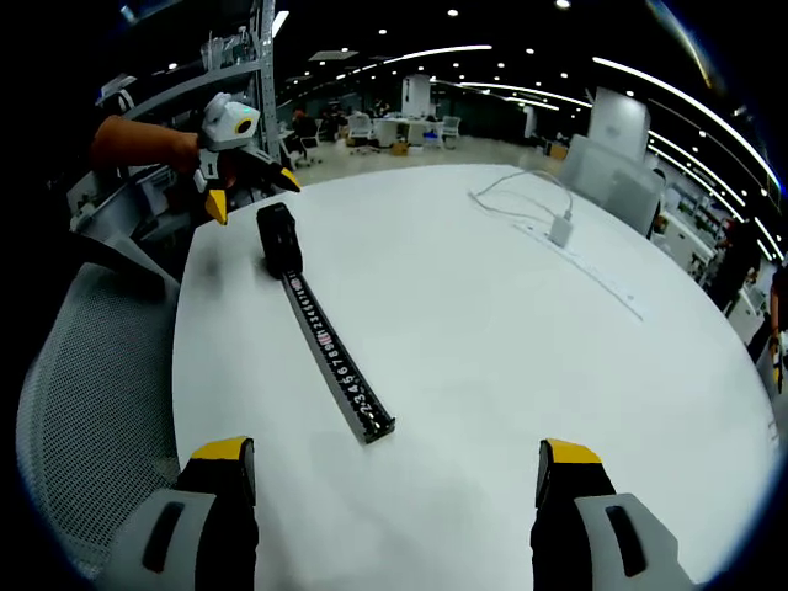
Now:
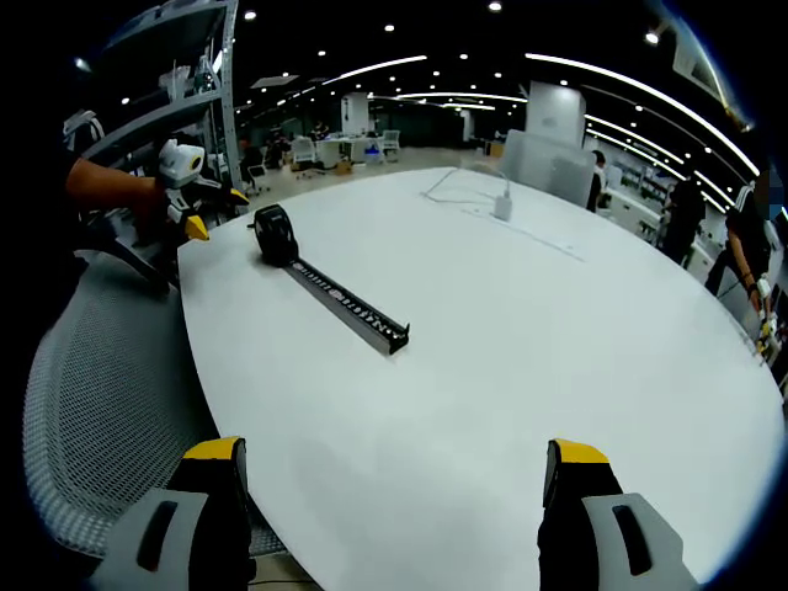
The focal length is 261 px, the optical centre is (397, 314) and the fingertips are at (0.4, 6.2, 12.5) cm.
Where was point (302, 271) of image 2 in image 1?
[298, 293]
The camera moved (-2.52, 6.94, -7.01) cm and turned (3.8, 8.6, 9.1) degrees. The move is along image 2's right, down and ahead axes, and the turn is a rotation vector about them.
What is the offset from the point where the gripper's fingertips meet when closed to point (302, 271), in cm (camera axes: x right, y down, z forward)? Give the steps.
In image 1: (298, 293)
Lens distortion: small
Without the rotation = (298, 293) rotated by (-3.8, -8.6, -9.1) degrees = (250, 330)
Disparity in y = 330 - 271 = 59 px
Pixels from centre = 330 - 314 = 16 px
Depth = (focal length * move down - pixels from centre * move ahead) / disparity = (261 * 6.94 - 16 * (-7.01)) / 59 = (1811.34 - (-112.16)) / 59 = 1923.5 / 59 = 32.6 cm
Right of the camera: about -12.5 cm
Down from the camera: about -5.6 cm
From the fingertips = (right, down, depth) - fingertips = (-12.5, -5.6, 32.6) - (0.4, 6.2, 12.5) = (-12.9, -11.8, 20.1) cm
Would the fingertips close on that exact spot? no
